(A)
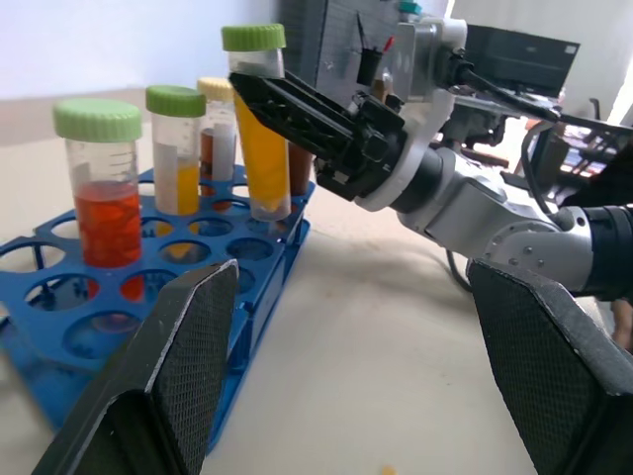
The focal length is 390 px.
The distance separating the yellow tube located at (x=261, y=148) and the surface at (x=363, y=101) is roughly 0.067 meters.
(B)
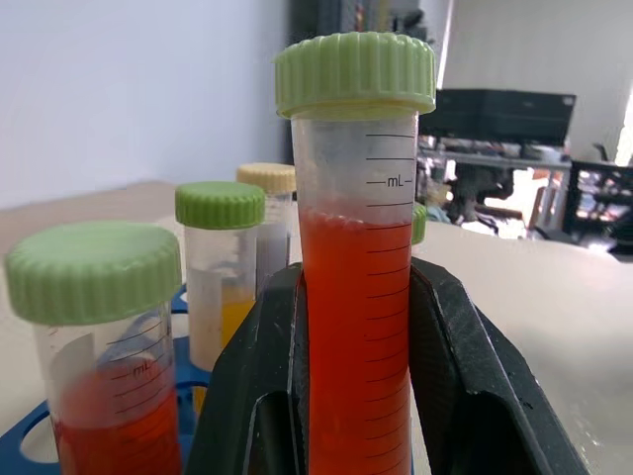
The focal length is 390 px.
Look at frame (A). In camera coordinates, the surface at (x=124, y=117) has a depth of 0.165 meters.
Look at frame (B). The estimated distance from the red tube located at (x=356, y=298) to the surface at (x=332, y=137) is 0.033 meters.
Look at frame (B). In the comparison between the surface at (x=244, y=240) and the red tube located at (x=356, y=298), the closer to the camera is the red tube located at (x=356, y=298).
